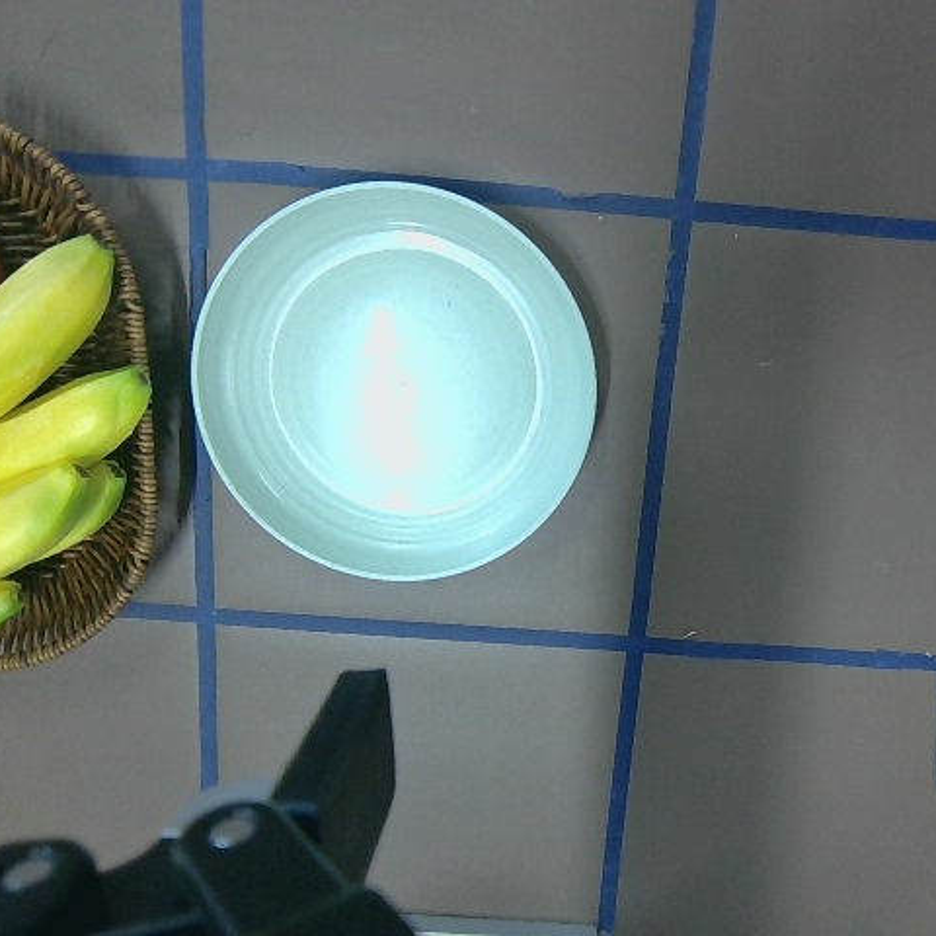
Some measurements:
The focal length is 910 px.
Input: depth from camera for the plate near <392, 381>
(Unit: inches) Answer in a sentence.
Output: Looking through the camera, the plate near <392, 381> is about 18.3 inches away.
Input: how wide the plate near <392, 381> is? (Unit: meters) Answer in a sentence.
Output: The breadth of the plate near <392, 381> is about 0.197 meters.
